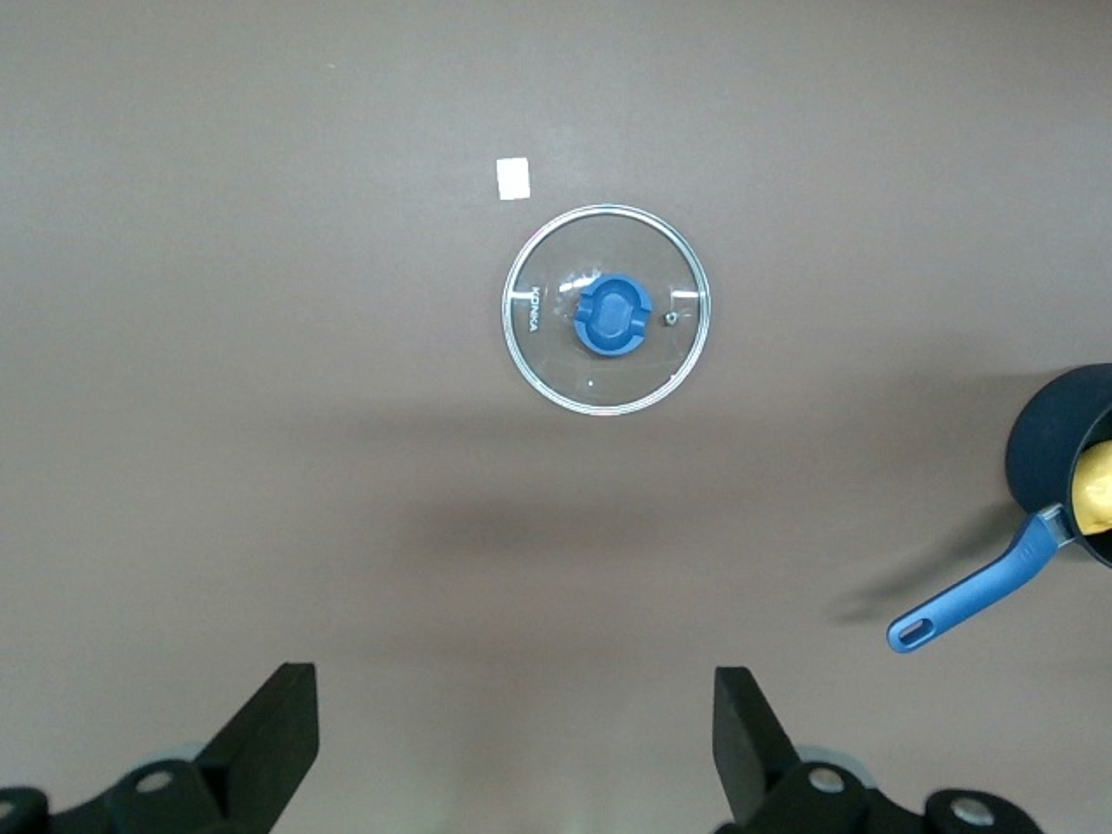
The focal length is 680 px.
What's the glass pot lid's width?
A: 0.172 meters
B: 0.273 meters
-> A: 0.172 meters
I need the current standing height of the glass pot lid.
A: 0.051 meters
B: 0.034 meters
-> A: 0.051 meters
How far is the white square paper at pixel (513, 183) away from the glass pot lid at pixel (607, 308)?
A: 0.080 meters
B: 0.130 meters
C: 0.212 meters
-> B: 0.130 meters
